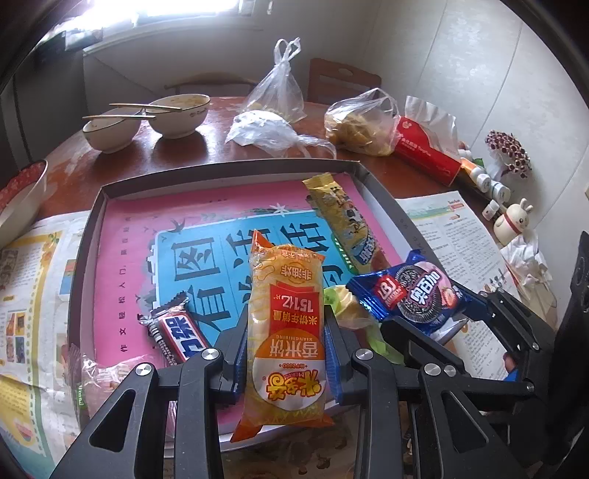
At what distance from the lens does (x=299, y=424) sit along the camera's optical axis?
0.08m

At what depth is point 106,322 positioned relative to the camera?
0.12 metres

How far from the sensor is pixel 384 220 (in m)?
0.24

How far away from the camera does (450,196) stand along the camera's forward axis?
0.34 meters

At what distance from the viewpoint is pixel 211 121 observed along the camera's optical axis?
14.70 inches

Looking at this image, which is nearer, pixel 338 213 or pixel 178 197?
pixel 338 213

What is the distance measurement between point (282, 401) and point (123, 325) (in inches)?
5.03

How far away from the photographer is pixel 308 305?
9.7 cm

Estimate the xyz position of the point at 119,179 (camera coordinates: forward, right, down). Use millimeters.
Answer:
(233, -231, -99)

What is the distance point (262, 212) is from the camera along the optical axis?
218 millimetres

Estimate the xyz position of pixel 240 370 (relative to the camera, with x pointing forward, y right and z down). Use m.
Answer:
(0.075, -0.018, 0.044)

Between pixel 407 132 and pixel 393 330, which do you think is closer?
pixel 393 330

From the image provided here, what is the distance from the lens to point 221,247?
18.5 centimetres

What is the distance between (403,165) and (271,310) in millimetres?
444

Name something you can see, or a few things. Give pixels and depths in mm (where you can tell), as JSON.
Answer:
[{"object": "orange rice cracker packet", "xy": [285, 317], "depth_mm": 91}, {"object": "Snickers-type bar", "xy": [177, 332], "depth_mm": 120}, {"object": "red tissue pack", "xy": [427, 151], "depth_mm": 376}, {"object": "shallow grey box tray", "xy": [87, 236]}, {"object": "yellow snack bar", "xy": [346, 225], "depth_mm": 178}, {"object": "green-yellow wrapper", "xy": [342, 299], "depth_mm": 144}]

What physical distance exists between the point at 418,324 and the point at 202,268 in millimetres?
157

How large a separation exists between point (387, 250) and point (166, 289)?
20.8cm
